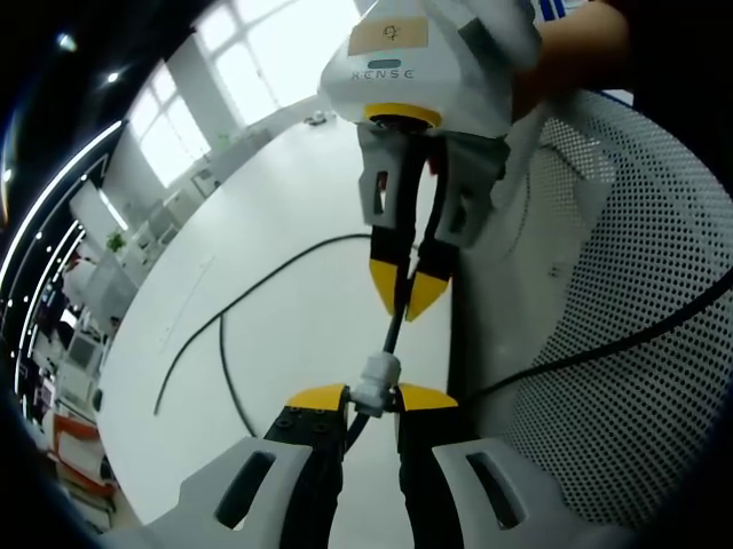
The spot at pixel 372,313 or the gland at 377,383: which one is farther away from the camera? the spot at pixel 372,313
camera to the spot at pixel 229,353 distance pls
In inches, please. 12.4 inches
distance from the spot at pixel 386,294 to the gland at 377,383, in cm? 7.4 centimetres
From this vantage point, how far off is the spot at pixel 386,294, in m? 0.168 metres
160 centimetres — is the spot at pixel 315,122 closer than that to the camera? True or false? true
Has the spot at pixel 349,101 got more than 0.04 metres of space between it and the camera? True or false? true
